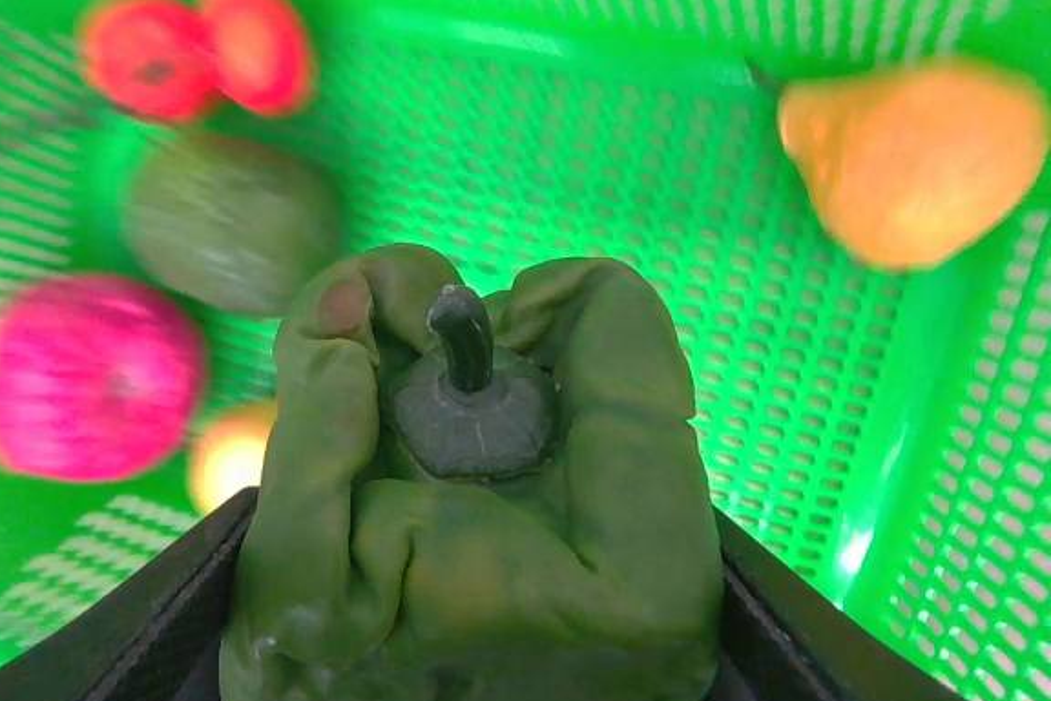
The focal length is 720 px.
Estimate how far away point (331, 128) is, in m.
0.258
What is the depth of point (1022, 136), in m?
0.172
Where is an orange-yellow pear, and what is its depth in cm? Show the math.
Location: (915, 157)
Edge pixels: (904, 66), (937, 262)
Size in the image = sqrt((937 - 904)**2 + (262 - 66)**2) = 199 px
True size ~ 5.1 cm
Depth = focal length * true size / size in the image = 720 * 5.1 / 199 = 18.5 cm
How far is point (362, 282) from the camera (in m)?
0.109
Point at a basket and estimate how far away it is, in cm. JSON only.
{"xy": [537, 24], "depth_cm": 23.2}
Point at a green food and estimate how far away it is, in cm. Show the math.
Location: (234, 221)
Edge pixels: (200, 301), (265, 146)
Size in the image = sqrt((265 - 200)**2 + (301 - 146)**2) = 168 px
True size ~ 5.3 cm
Depth = focal length * true size / size in the image = 720 * 5.3 / 168 = 22.7 cm
